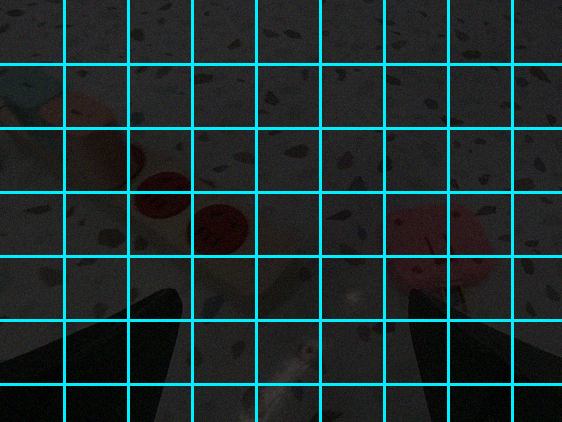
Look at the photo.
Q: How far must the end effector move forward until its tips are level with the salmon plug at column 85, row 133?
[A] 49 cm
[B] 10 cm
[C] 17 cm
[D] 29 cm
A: [B]
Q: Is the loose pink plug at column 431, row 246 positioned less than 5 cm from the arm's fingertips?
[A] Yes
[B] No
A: [B]
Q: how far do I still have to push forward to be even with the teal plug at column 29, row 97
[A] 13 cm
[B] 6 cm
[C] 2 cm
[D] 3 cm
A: [A]
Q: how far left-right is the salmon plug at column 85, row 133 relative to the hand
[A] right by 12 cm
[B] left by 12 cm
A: [B]
